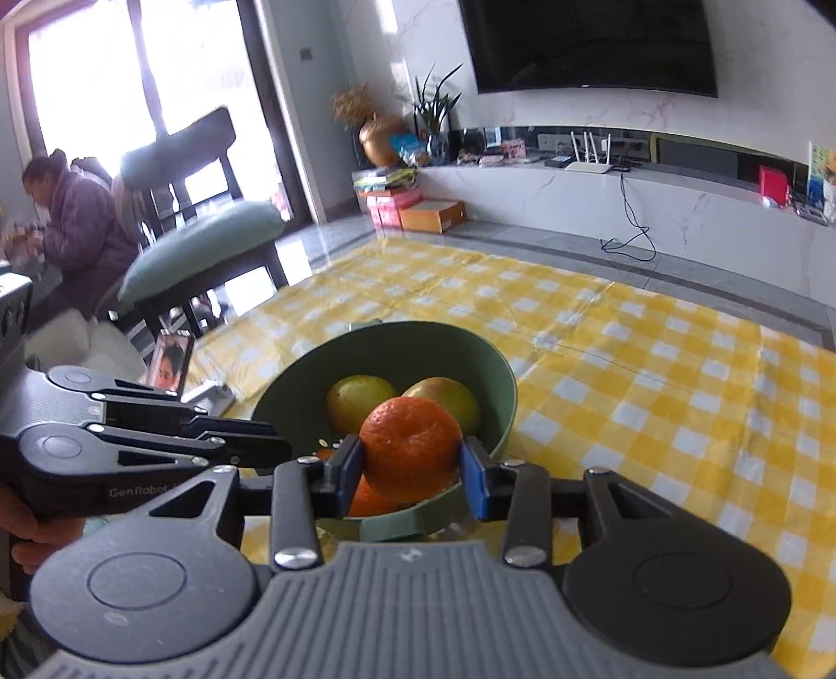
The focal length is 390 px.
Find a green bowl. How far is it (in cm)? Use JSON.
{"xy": [407, 352], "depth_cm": 35.4}
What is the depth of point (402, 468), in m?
0.133
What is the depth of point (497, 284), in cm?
54.4
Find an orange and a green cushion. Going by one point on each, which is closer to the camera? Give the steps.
Orange: pixel (410, 437), depth ≈ 13.8 cm
Green cushion: pixel (239, 227), depth ≈ 88.0 cm
Comparison: 13.8 < 88.0
Answer: orange
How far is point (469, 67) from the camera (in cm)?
172.6
